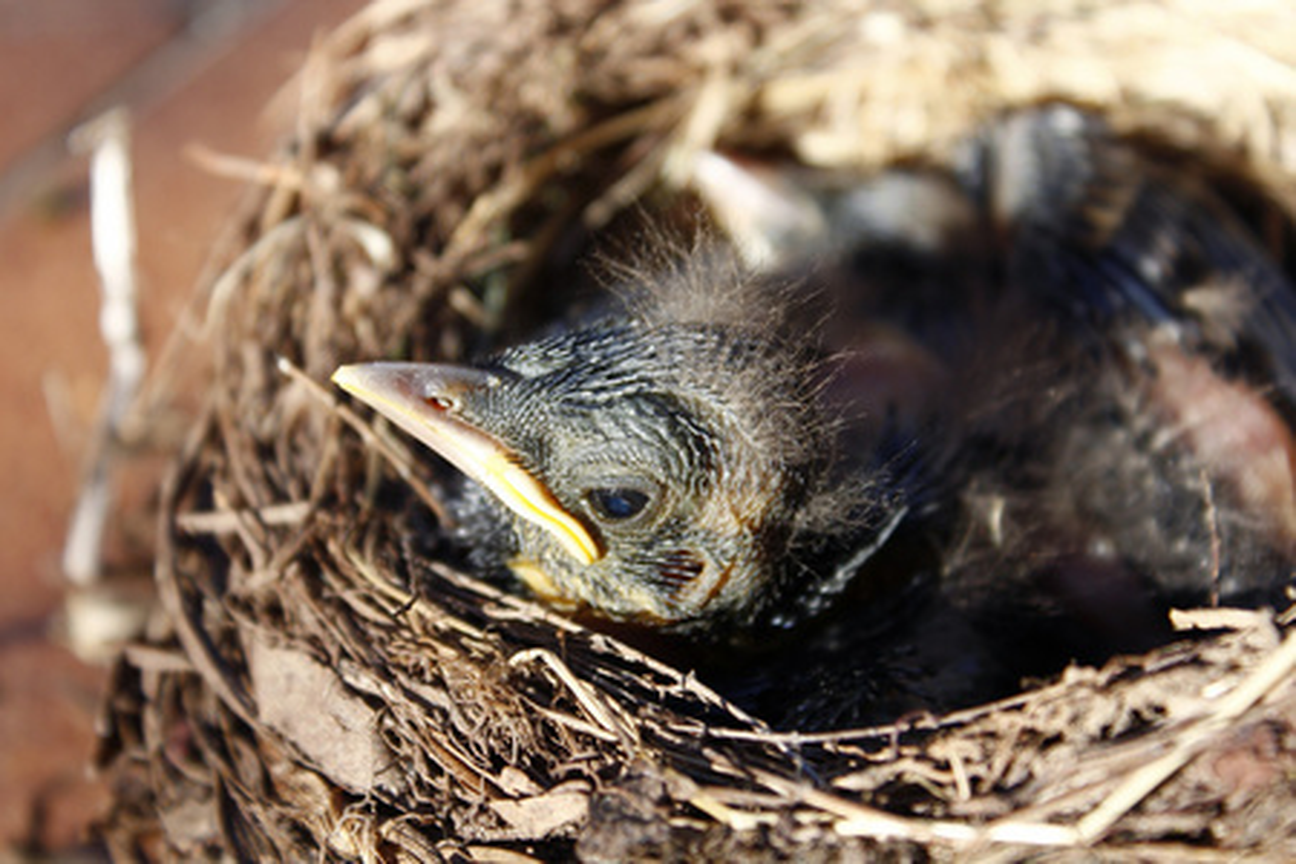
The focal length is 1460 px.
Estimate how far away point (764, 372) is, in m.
0.119
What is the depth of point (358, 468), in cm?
13.4
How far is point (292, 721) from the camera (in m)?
0.121
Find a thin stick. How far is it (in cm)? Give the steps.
Position in the image: (116, 335)
Edge pixels: (87, 583), (122, 110)
Apparent size = sqrt((122 - 87)^2 + (583 - 110)^2) = 474 px
Physical size ≈ 5.0 cm
Depth = focal length * physical size / apparent size = 1460 * 5.0 / 474 = 15.4 cm
